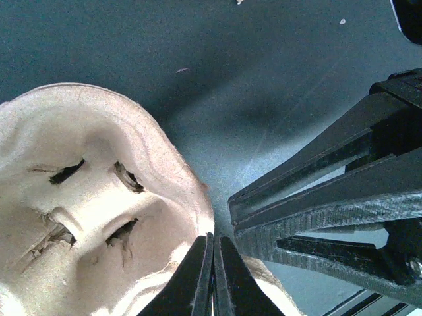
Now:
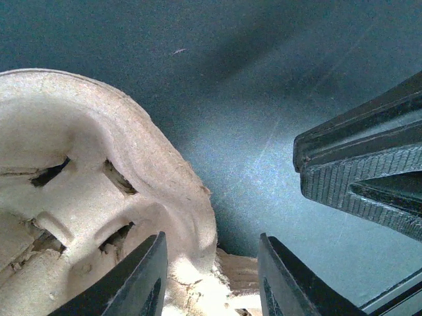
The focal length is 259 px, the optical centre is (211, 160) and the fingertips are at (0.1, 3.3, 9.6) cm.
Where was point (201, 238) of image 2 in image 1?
[201, 226]
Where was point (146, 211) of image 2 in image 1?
[150, 208]
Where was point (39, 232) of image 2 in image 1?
[53, 225]
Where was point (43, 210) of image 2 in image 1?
[58, 205]
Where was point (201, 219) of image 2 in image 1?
[202, 210]
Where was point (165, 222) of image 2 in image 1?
[166, 217]
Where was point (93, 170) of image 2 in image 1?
[105, 170]
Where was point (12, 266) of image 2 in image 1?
[33, 253]
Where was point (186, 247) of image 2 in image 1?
[188, 236]
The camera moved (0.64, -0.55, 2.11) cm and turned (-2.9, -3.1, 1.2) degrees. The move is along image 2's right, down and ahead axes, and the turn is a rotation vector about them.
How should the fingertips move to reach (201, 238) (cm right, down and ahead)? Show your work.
In image 1: (201, 226)
Lens distortion: small
With the camera's turn undone = (201, 226) rotated by (2.9, 3.1, -1.2) degrees = (216, 212)
Disparity in y = 212 - 238 = -26 px
Pixels from centre = 212 - 160 = 52 px
Depth = (focal length * move down - pixels from centre * move ahead) / disparity = (259 * (-0.55) - 52 * 2.11) / (-26) = (-142.45 - 109.72) / (-26) = -252.17 / (-26) = 9.7 cm
Right of the camera = (x - centre x) * depth / focal length = (201 - 211) * 9.7 / 259 = -0.4 cm
Down from the camera = (y - centre y) * depth / focal length = (238 - 160) * 9.7 / 259 = 2.9 cm
From the fingertips = (right, down, depth) - fingertips = (-0.4, 2.9, 9.7) - (0.1, 3.3, 9.6) = (-0.5, -0.4, 0.1) cm
Between the fingers? yes
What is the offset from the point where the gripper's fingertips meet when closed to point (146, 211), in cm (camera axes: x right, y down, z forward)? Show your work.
In image 1: (150, 208)
Lens distortion: small
With the camera's turn undone = (150, 208) rotated by (2.9, 3.1, -1.2) degrees = (166, 195)
Disparity in x = 166 - 146 = 20 px
Pixels from centre = 166 - 211 = -45 px
Depth = (focal length * move right - pixels from centre * move ahead) / disparity = (259 * 0.64 - (-45) * 2.11) / 20 = (165.76 - (-94.95)) / 20 = 260.71 / 20 = 13.0 cm
Right of the camera = (x - centre x) * depth / focal length = (146 - 211) * 13.0 / 259 = -3.3 cm
Down from the camera = (y - centre y) * depth / focal length = (211 - 160) * 13.0 / 259 = 2.6 cm
From the fingertips = (right, down, depth) - fingertips = (-3.3, 2.6, 13.0) - (0.1, 3.3, 9.6) = (-3.4, -0.7, 3.4) cm
Between the fingers? no
